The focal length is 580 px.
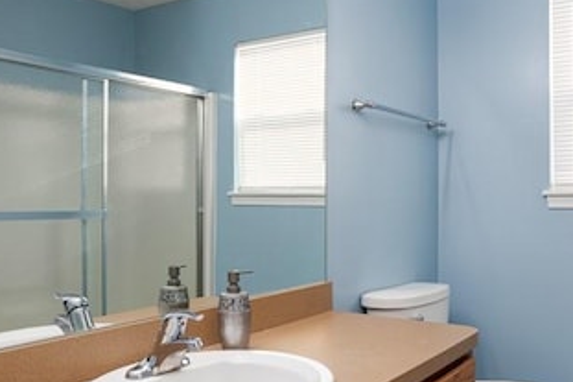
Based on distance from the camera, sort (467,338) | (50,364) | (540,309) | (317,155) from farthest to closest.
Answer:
(540,309)
(317,155)
(467,338)
(50,364)

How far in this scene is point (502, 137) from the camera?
98.5 inches

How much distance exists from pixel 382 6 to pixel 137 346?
1.63 metres

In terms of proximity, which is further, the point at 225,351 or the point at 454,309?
the point at 454,309

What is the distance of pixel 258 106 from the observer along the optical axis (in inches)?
72.4

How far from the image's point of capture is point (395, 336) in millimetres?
1589

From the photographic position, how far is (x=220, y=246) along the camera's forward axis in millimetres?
1671

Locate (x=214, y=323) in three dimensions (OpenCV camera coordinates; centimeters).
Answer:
(-18, 35, 156)

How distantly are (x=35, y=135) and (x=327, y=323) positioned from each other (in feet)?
3.19

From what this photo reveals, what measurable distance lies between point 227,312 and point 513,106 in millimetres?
1670

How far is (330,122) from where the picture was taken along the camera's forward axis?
2.03 m

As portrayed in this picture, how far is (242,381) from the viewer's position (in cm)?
135

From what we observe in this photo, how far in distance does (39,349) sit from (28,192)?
308 mm

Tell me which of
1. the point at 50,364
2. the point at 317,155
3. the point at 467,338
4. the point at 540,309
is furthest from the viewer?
the point at 540,309

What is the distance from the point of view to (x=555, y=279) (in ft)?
7.65

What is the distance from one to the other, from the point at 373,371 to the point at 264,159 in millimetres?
808

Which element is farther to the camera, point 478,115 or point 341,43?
point 478,115

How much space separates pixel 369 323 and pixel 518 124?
1.25 metres

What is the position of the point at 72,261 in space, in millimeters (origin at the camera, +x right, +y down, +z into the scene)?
(-442, 151, 1322)

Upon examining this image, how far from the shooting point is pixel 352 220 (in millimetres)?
2143

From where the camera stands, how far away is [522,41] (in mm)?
2450

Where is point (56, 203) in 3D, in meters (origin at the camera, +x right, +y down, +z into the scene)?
(-0.46, 0.03, 1.30)

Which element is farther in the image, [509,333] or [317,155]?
[509,333]
